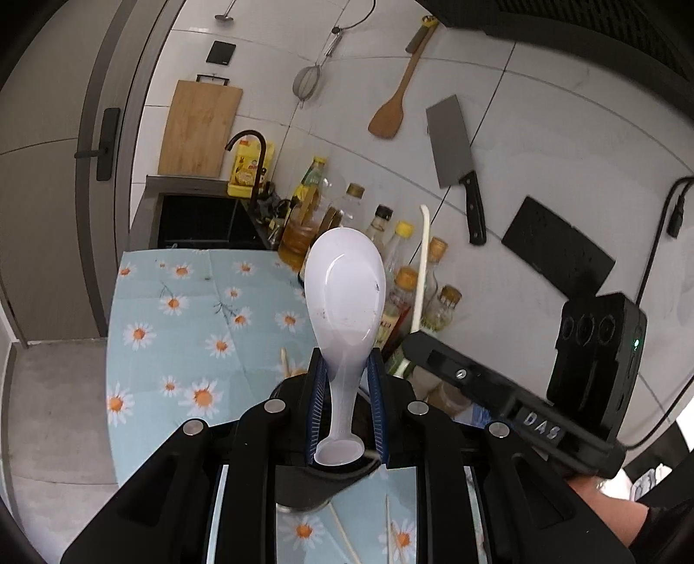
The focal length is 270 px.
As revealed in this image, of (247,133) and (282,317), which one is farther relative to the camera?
(247,133)

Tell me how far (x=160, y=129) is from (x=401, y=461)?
109.5cm

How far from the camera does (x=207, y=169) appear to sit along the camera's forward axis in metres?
0.84

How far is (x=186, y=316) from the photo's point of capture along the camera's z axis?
412mm

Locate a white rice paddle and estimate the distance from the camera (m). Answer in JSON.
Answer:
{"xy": [345, 295], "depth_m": 0.105}

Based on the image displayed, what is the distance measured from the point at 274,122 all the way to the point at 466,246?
0.89m

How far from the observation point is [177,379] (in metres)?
0.31

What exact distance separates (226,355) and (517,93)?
0.66 m

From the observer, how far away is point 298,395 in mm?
88

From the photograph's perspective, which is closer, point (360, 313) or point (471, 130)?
point (360, 313)

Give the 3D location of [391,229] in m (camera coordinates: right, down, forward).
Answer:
(0.087, -0.124, 0.538)

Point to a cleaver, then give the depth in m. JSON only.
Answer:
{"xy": [455, 156], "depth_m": 0.403}

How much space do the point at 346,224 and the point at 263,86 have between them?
72.2cm

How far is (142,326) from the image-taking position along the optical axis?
1.139 ft

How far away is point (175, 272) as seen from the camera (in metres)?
0.48

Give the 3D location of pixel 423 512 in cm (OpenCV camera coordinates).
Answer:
(1.7, 5.2, 4.4)

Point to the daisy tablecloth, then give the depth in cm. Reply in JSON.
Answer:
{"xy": [186, 313], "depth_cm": 41.7}

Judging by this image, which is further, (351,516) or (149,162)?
(149,162)

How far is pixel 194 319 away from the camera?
1.366 feet

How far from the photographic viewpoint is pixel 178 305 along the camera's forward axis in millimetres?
421
